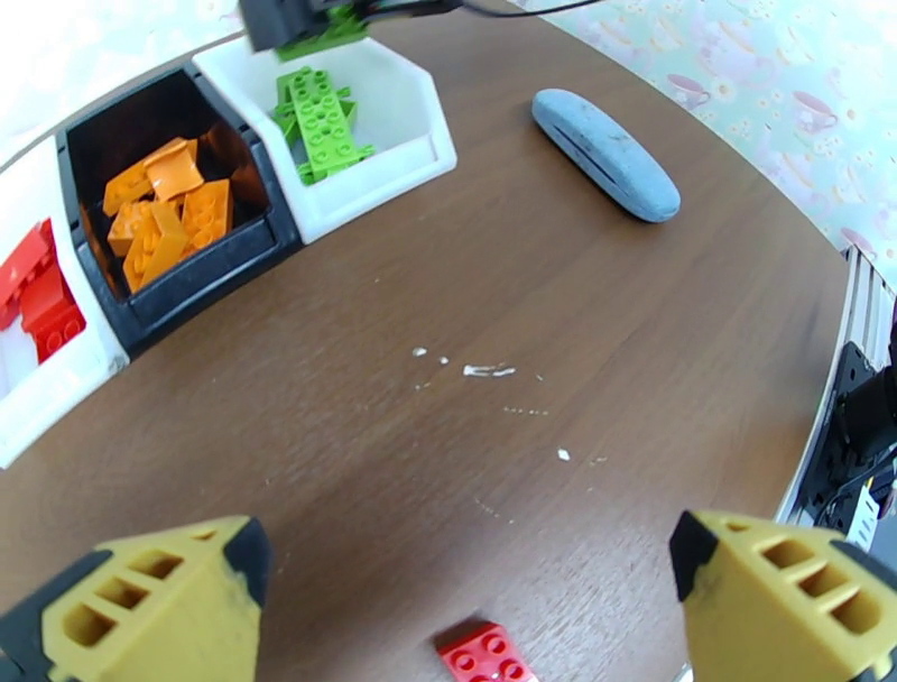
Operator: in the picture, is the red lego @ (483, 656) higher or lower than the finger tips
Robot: Lower.
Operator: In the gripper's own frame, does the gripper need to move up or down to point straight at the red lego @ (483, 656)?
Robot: Down.
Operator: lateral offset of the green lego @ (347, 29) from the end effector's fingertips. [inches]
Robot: Left: 2 in.
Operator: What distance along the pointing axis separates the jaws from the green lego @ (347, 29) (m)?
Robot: About 0.18 m.
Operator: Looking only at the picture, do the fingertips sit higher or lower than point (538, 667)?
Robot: Higher.
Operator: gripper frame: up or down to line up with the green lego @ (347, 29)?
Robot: Up.
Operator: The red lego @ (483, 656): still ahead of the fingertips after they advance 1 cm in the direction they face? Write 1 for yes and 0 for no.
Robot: 1
